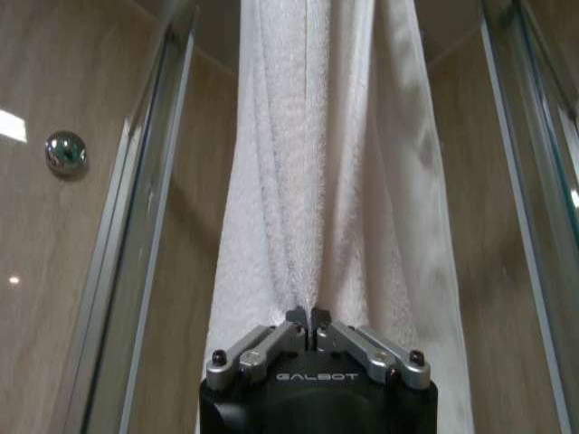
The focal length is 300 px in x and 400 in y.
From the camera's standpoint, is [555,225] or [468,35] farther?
[468,35]

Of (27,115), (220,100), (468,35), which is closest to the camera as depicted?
(27,115)

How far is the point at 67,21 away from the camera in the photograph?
0.926 meters

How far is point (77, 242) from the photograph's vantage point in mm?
787

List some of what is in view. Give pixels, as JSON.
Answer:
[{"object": "white towel", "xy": [317, 163]}]

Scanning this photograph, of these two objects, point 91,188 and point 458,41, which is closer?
point 91,188

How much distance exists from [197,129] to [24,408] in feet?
2.535

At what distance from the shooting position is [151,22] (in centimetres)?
108.7

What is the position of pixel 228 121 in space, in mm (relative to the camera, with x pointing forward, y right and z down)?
(1195, -263, -300)

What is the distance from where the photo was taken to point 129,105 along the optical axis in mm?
979

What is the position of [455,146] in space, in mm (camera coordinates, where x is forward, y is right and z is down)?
(990, 545, -185)

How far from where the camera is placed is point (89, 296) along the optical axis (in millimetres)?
754

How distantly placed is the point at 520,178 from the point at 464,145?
616 mm

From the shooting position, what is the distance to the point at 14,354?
2.163ft

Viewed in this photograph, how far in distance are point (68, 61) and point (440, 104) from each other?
1.222m

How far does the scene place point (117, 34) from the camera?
1.018m

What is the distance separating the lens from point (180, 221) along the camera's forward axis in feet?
3.255

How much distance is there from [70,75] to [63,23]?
5.39 inches
